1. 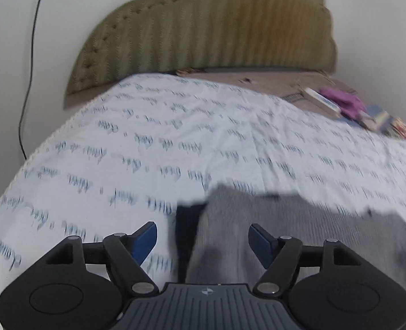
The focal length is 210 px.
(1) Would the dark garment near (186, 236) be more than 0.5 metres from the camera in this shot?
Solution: no
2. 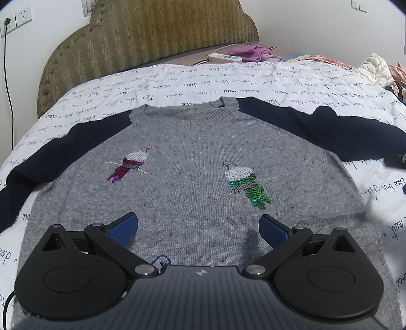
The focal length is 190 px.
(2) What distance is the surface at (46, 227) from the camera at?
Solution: It's 0.159 metres away.
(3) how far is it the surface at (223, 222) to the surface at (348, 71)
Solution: Roughly 0.752 metres.
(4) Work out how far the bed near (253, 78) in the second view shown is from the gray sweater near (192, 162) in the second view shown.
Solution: Just about 0.377 metres.
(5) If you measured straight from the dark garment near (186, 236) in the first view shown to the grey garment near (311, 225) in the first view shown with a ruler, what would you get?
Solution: The distance is about 0.161 metres.
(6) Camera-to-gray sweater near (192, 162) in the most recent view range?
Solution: The camera is 0.230 metres from the gray sweater near (192, 162) in the most recent view.
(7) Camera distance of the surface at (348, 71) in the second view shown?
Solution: I'd say 0.475 metres.
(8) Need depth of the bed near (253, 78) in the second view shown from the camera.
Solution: 0.469 metres, roughly.
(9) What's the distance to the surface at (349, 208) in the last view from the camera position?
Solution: That's 0.156 metres.
